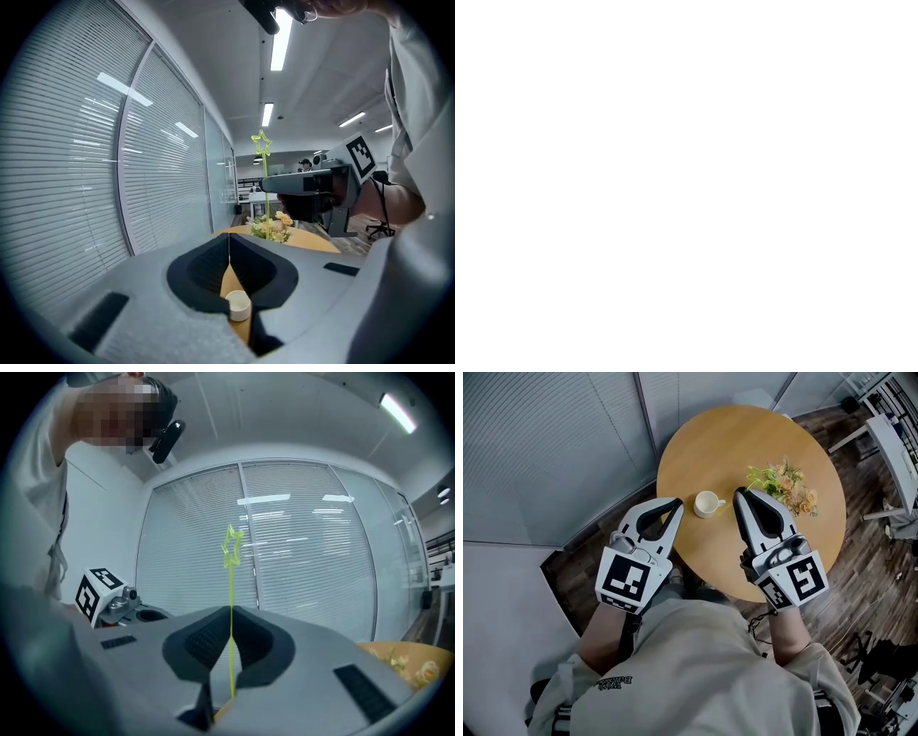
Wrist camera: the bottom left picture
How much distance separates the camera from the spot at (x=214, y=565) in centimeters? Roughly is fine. About 73 centimetres.
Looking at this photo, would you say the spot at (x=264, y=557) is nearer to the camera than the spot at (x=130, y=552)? Yes.
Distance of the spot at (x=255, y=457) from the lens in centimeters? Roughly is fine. About 89 centimetres.
